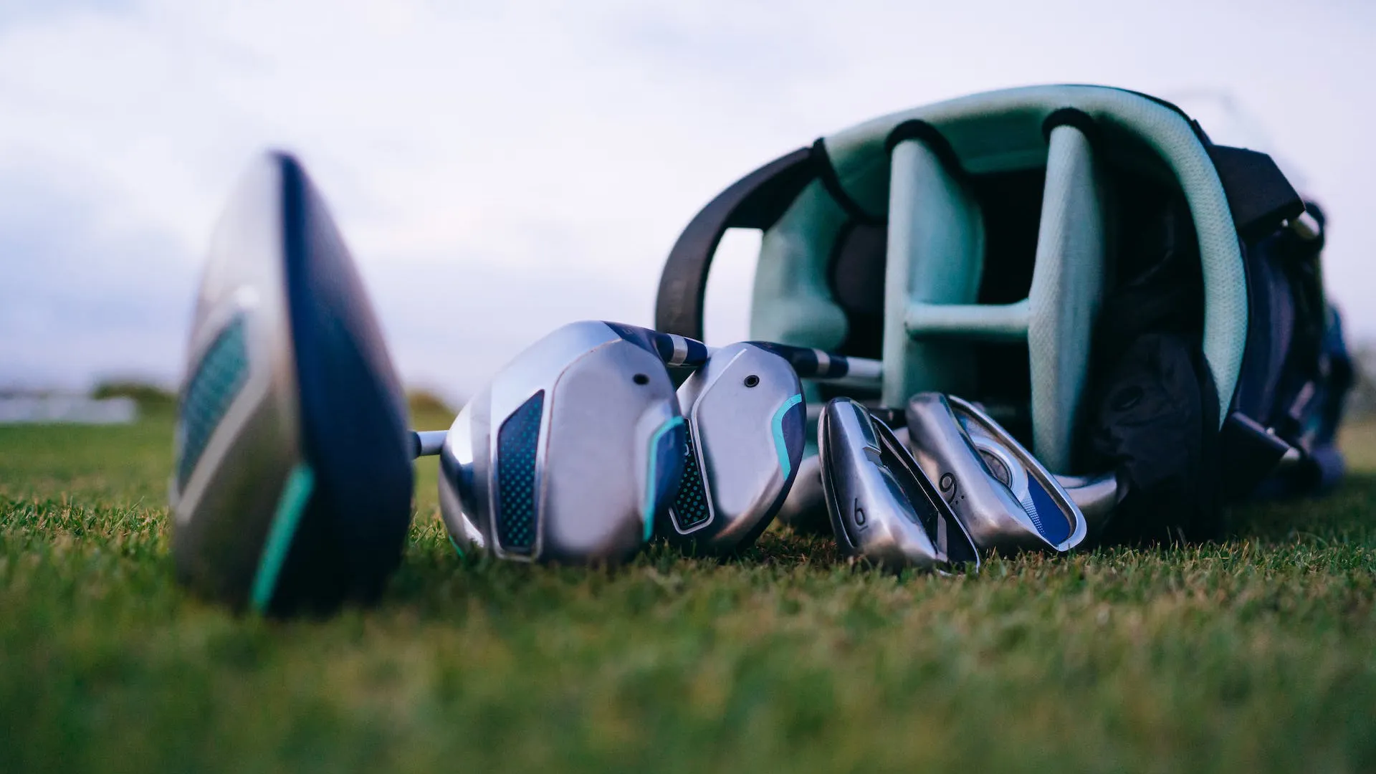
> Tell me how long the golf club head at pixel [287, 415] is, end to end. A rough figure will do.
12 cm.
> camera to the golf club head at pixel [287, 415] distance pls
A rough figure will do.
27 cm.
